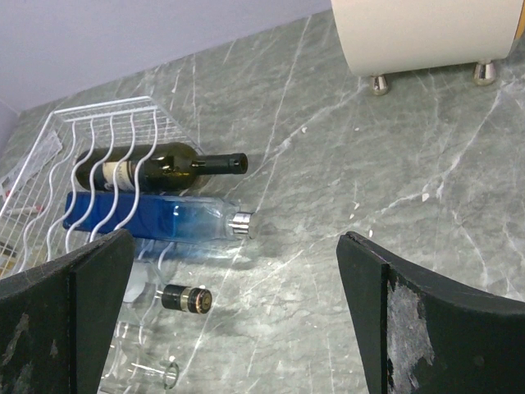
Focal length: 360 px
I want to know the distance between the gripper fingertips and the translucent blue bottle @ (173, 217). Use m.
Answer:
0.32
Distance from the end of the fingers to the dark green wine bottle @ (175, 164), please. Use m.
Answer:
0.38
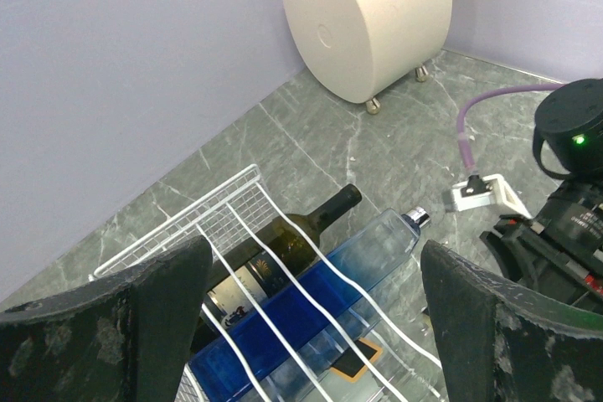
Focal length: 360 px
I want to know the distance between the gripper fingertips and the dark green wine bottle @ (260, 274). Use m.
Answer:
0.28
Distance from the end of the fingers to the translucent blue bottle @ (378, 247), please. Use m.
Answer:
0.27
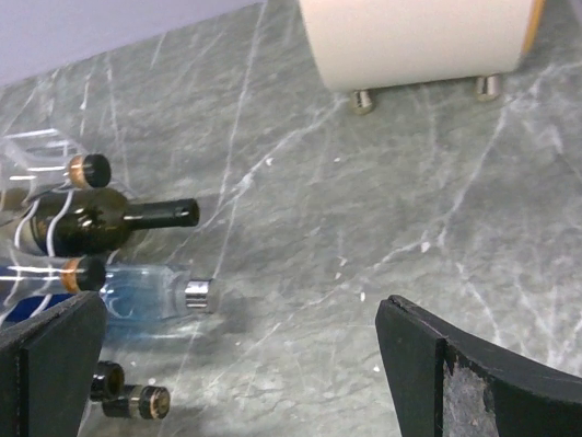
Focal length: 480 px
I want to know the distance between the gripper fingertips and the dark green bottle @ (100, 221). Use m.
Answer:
0.39
